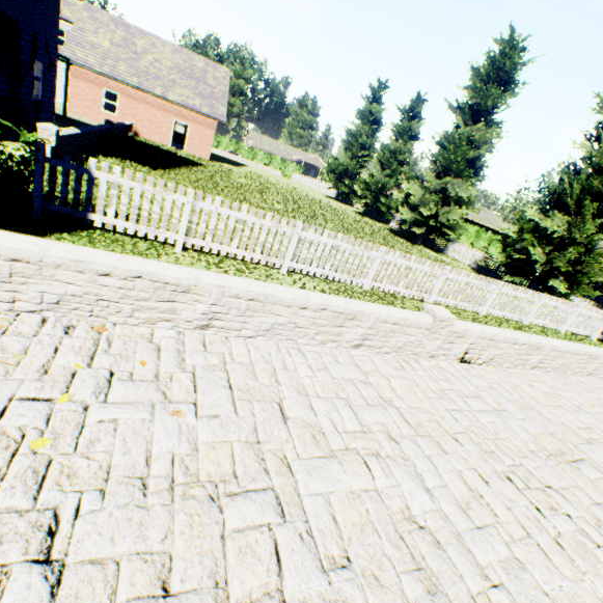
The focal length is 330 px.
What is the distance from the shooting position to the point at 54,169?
6.06 meters

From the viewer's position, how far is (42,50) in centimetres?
1459

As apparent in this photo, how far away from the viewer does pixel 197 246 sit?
7411 millimetres

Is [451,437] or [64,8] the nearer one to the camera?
[451,437]

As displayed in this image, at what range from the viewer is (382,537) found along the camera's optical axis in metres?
2.72

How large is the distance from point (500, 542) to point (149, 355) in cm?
401

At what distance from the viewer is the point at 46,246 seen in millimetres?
3585

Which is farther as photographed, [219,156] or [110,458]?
[219,156]

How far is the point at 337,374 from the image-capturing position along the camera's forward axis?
4.75 m

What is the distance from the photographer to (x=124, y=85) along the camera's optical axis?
25328 millimetres

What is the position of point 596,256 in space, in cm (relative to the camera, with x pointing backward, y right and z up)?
(-1416, 1295, 196)

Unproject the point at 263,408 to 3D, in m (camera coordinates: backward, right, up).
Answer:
(-3.63, -0.41, -1.16)

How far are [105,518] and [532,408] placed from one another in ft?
21.6

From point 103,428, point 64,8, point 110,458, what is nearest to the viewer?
point 110,458

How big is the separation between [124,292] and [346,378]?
10.1 ft

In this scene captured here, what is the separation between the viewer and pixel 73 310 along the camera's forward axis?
12.8 ft

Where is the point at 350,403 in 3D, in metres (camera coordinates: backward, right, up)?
(-4.23, 0.63, -1.30)

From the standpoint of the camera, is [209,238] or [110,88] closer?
[209,238]

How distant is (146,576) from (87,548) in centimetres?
40

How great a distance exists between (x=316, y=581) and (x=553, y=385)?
7461 millimetres

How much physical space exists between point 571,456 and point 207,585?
539 cm

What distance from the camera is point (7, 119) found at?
12776 millimetres

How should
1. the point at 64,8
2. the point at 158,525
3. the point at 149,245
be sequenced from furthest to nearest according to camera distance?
1. the point at 64,8
2. the point at 149,245
3. the point at 158,525
